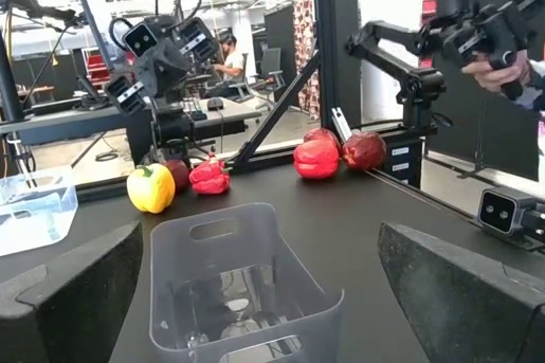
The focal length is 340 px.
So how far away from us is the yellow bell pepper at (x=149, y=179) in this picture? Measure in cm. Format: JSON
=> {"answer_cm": 59.3}
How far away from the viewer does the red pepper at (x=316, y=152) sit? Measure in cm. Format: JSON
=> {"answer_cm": 66.3}
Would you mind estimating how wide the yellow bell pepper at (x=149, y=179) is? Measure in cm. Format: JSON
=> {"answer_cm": 8.1}
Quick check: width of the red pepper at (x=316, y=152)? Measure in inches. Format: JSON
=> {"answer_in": 3.3}
